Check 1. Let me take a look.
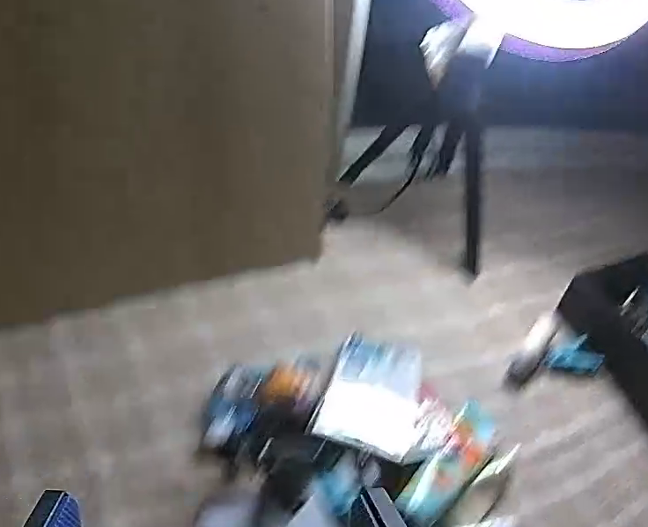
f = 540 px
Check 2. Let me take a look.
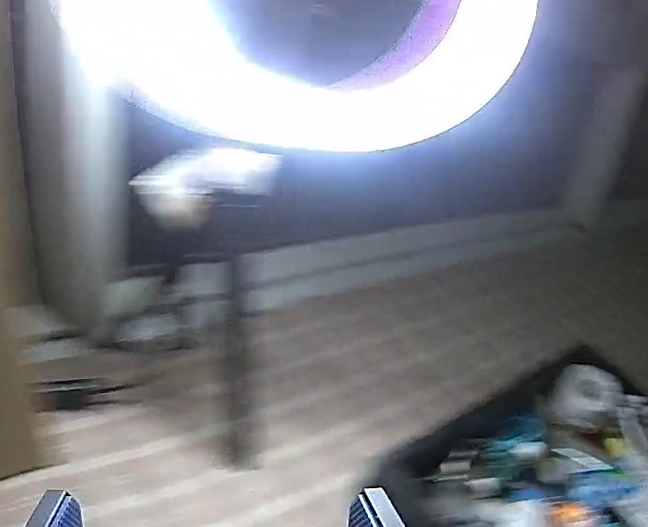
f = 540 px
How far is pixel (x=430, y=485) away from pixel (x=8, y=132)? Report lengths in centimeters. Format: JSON {"answer_cm": 37.5}
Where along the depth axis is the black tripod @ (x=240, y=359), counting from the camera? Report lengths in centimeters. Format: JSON {"answer_cm": 35.4}
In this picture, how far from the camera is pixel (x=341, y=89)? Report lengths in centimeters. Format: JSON {"answer_cm": 33.7}
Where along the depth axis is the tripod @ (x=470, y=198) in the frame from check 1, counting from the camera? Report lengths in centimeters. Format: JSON {"answer_cm": 43.9}
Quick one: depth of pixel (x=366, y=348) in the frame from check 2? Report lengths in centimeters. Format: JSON {"answer_cm": 49.2}
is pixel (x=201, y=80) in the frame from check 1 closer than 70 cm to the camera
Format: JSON {"answer": true}
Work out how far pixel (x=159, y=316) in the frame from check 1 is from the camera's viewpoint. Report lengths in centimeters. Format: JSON {"answer_cm": 34.8}
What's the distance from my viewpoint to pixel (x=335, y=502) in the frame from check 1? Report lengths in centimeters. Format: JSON {"answer_cm": 25.0}
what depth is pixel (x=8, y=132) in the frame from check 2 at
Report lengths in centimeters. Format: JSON {"answer_cm": 30.8}
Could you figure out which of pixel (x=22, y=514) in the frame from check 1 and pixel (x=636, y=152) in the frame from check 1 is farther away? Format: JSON {"answer": "pixel (x=636, y=152) in the frame from check 1"}
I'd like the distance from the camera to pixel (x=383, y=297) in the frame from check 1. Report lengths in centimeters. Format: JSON {"answer_cm": 40.2}
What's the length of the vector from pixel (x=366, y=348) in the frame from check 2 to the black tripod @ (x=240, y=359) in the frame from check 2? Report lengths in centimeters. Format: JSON {"answer_cm": 16.8}
